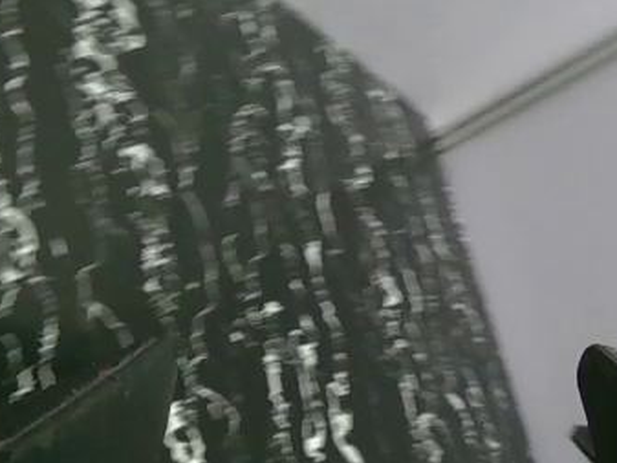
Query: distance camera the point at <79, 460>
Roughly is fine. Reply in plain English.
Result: From the viewpoint of this photo, the point at <79, 460> is 11 cm away.
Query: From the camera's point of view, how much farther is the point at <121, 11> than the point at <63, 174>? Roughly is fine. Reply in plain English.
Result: Compared with the point at <63, 174>, the point at <121, 11> is farther from the lens by 12 cm.
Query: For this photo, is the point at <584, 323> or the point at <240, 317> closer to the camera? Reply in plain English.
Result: The point at <584, 323> and the point at <240, 317> differ in depth, and the closer of them is the point at <240, 317>.
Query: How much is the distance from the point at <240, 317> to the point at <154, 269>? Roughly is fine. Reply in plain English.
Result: In the real scene, the point at <240, 317> and the point at <154, 269> are separated by 8 cm, point to point.
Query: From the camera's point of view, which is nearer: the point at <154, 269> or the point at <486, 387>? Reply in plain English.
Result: Out of the point at <154, 269> and the point at <486, 387>, closest to the camera is the point at <154, 269>.
